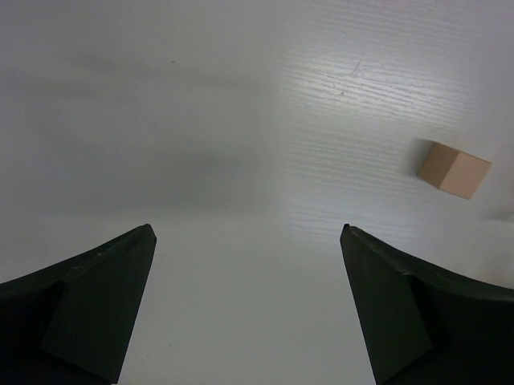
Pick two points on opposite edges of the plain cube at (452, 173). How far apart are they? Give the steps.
Actual size ≈ 2.9 cm
Edges: (446, 191), (461, 151)
Size in the image = √((461 − 446)² + (191 − 151)²) = 43 px
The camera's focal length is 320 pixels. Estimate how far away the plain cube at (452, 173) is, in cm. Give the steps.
Distance = focal length × actual size ÷ size in the image = 320 × 2.9 ÷ 43 = 21.6 cm
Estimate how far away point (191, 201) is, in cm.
24.7
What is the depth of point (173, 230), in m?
0.255
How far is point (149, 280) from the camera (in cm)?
27.2
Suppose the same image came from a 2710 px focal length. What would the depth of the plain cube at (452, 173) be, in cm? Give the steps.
Distance = focal length × actual size ÷ size in the image = 2710 × 2.9 ÷ 43 = 182.8 cm
